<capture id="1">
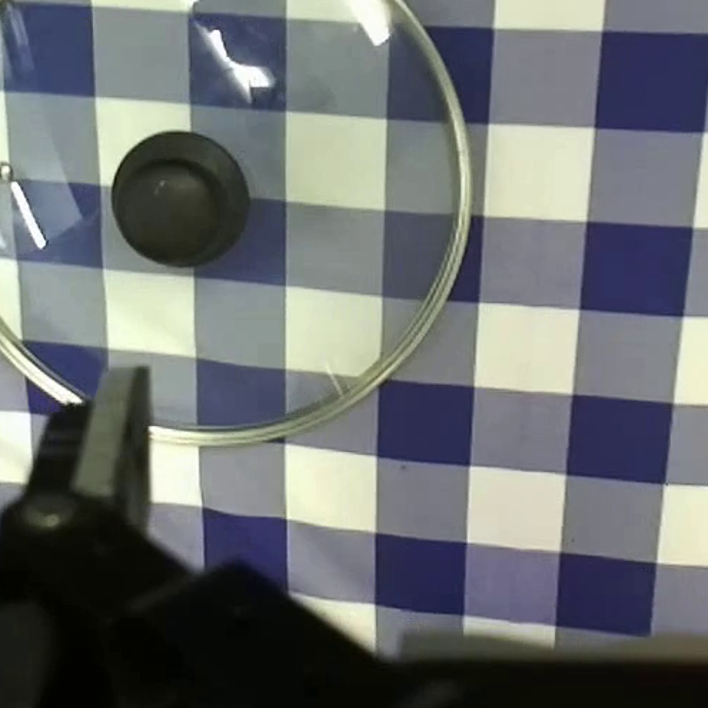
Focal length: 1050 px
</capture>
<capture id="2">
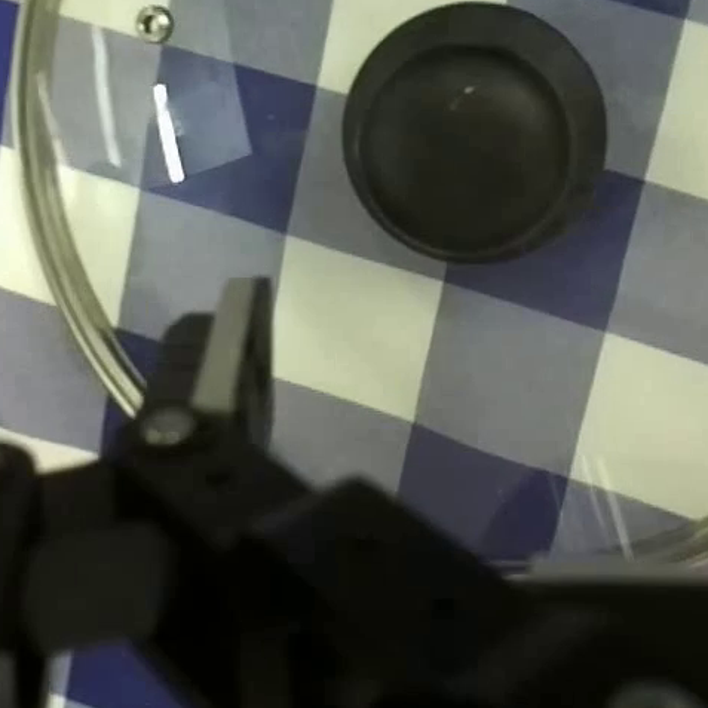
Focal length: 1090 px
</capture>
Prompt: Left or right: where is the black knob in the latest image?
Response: right

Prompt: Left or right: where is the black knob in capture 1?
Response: left

